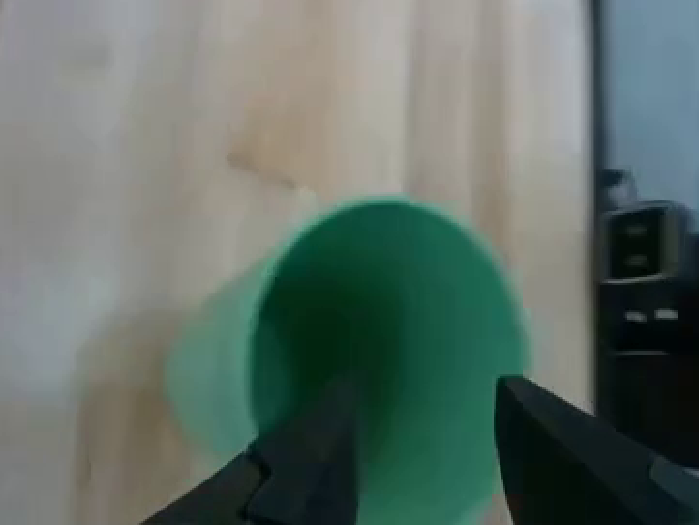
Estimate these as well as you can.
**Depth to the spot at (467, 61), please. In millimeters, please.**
About 378 mm

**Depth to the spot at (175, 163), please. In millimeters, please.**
About 270 mm

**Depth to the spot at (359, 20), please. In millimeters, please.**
About 339 mm

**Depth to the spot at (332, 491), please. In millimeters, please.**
About 75 mm

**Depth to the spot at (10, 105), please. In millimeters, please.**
About 241 mm

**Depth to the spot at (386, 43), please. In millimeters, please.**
About 346 mm

